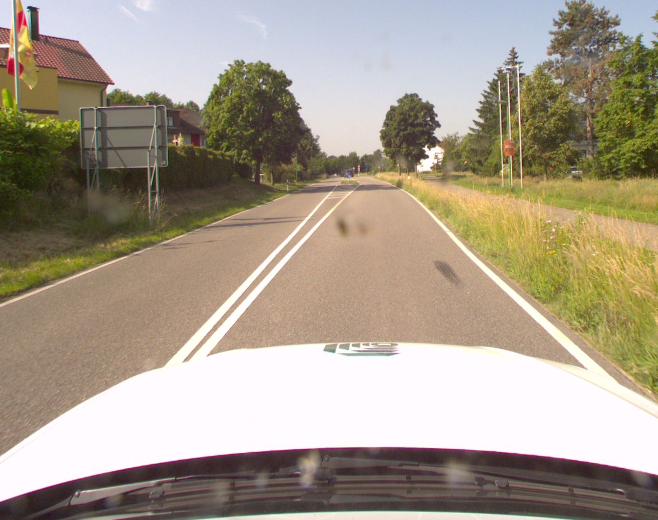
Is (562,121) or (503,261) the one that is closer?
(503,261)

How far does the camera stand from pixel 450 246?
9154 millimetres

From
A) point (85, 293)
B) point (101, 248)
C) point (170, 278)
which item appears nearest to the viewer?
point (85, 293)

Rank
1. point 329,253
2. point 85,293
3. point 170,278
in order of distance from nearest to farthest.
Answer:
1. point 85,293
2. point 170,278
3. point 329,253

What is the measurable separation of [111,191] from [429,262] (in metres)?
13.1

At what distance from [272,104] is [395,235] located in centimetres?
3171

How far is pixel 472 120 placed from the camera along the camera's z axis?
198 ft

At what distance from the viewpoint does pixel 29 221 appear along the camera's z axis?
11.4m

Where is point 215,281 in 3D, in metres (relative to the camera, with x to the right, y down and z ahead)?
(-1.57, 0.27, 6.69)

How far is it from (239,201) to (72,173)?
411 inches

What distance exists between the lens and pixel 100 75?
30.1 metres

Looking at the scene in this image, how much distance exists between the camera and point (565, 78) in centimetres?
3706

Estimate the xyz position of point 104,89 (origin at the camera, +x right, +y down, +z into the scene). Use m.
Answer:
(-15.07, -11.32, 30.00)

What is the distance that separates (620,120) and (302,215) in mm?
20897

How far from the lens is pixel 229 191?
94.4ft

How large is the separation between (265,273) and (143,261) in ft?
9.83

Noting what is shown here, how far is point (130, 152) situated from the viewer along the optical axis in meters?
13.2

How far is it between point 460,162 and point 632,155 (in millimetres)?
51976

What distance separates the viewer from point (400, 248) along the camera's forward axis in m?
8.96

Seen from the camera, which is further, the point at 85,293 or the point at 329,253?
the point at 329,253

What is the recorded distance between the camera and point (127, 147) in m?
12.7

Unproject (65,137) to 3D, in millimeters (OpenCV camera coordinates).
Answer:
(-7795, -3595, 13551)

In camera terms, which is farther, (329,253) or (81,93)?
(81,93)
